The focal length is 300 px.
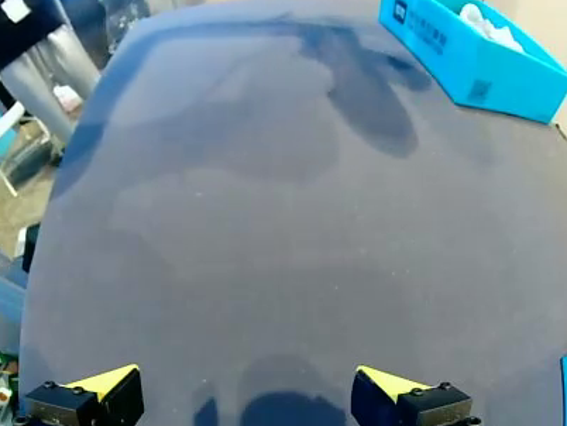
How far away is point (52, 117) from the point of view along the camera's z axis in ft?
3.622

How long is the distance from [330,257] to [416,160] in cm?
18.2

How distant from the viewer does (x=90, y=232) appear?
0.297 m

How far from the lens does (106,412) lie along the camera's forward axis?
0.064 m

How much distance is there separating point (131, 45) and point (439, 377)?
846mm

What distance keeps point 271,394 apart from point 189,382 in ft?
0.236

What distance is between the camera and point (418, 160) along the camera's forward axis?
348 mm

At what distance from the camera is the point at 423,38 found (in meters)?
0.457

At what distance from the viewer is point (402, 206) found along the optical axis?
30.9 centimetres

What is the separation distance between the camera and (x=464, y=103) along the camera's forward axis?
419 millimetres

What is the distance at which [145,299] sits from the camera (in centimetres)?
25.4

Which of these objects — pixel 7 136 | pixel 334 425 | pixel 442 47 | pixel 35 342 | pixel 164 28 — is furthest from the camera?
pixel 7 136

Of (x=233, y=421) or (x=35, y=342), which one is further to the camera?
(x=35, y=342)

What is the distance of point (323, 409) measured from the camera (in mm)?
203

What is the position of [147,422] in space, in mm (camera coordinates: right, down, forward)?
(-117, 180, 191)

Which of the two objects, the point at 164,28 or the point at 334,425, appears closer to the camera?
the point at 334,425

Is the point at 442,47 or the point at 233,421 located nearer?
the point at 233,421

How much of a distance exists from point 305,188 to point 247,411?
0.746ft

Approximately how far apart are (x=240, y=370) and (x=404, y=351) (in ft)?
0.480

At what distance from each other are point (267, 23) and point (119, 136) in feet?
1.415

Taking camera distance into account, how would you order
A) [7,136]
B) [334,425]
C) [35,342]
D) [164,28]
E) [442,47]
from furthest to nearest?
[7,136] > [164,28] > [442,47] > [35,342] > [334,425]

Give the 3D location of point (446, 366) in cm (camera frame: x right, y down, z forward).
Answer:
(15.7, 13.2, 21.9)

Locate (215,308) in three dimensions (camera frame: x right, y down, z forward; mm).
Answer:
(-61, 85, 251)
